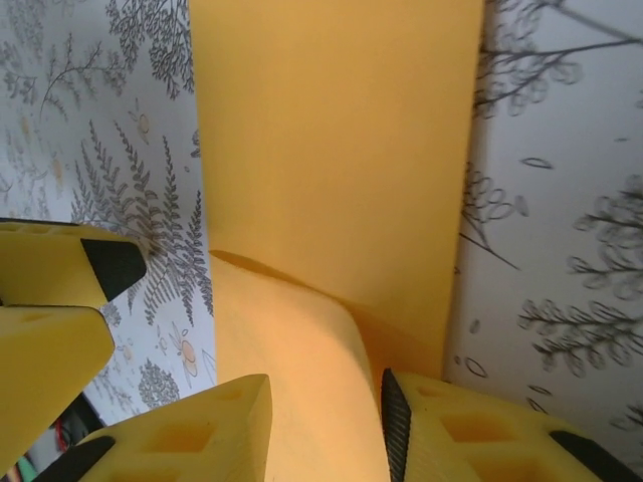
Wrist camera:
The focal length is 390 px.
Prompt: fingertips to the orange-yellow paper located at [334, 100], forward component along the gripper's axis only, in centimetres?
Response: Approximately 3.0 centimetres

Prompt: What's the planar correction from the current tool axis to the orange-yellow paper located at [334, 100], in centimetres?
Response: Right: 0.1 centimetres, up: 6.2 centimetres

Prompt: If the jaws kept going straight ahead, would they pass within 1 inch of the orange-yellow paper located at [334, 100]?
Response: No

